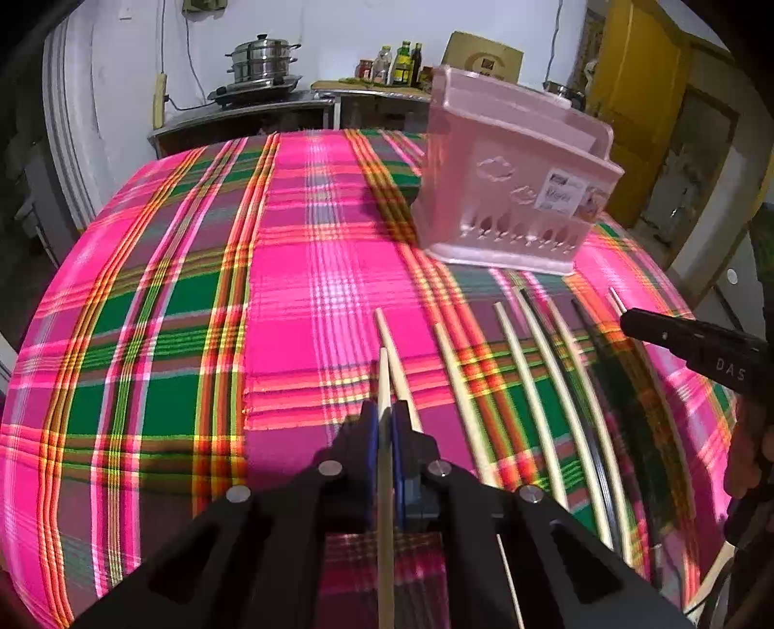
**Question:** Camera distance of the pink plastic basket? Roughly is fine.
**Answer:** Relative to the camera, the pink plastic basket sits at a depth of 16 centimeters.

